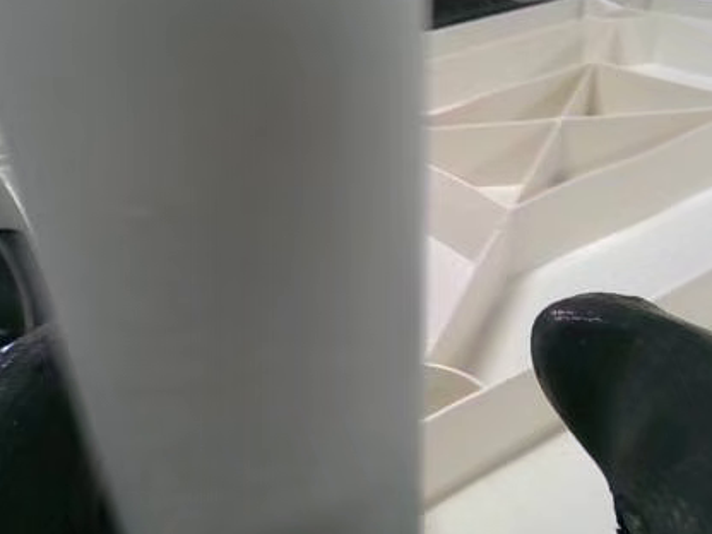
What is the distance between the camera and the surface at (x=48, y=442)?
Approximately 6.5 cm
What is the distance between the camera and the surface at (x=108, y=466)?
Approximately 7.0 cm
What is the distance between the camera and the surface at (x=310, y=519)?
Approximately 6.9 cm
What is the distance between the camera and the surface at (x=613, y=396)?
Approximately 8.6 cm
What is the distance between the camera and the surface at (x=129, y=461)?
Approximately 6.7 cm
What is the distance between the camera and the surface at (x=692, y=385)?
Approximately 7.4 cm
